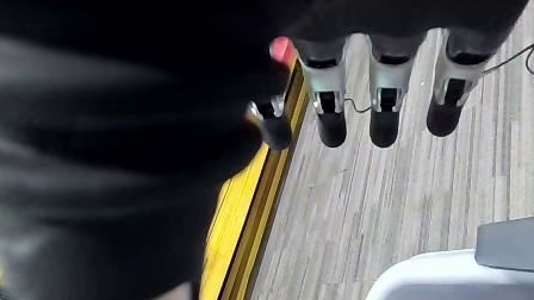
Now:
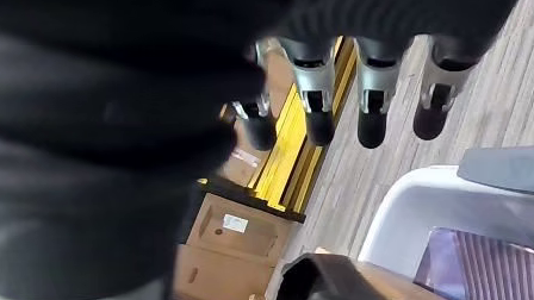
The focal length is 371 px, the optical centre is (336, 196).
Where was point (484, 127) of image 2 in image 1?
[428, 211]
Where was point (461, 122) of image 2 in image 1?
[403, 207]
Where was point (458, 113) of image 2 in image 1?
[398, 199]
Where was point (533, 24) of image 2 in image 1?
hidden
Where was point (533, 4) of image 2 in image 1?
hidden
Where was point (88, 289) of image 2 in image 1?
on the gripper
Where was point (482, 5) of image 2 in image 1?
on the gripper
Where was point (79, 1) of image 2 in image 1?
on the gripper
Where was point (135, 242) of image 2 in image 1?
on the gripper
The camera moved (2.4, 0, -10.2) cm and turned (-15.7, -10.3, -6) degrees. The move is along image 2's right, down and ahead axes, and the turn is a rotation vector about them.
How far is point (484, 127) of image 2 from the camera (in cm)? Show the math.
Same point in image 1: (428, 211)
Lens distortion: small
Without the rotation = (428, 211) rotated by (15.7, 10.3, 6) degrees = (510, 120)
Disparity in x = 510 − 484 = 26 px
Pixels from centre = 510 − 336 = 174 px
Depth = (focal length × move right − pixels from centre × move ahead) ÷ disparity = (371 × 2.4 − 174 × (-10.2)) ÷ 26 = (890.4 − (-1774.8)) ÷ 26 = 2665.2 ÷ 26 = 102.5 cm
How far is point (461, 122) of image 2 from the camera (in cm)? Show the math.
Same point in image 1: (403, 207)
Lens distortion: small
Without the rotation = (403, 207) rotated by (15.7, 10.3, 6) degrees = (482, 113)
Disparity in x = 482 − 461 = 21 px
Pixels from centre = 482 − 336 = 146 px
Depth = (focal length × move right − pixels from centre × move ahead) ÷ disparity = (371 × 2.4 − 146 × (-10.2)) ÷ 21 = (890.4 − (-1489.2)) ÷ 21 = 2379.6 ÷ 21 = 113.3 cm
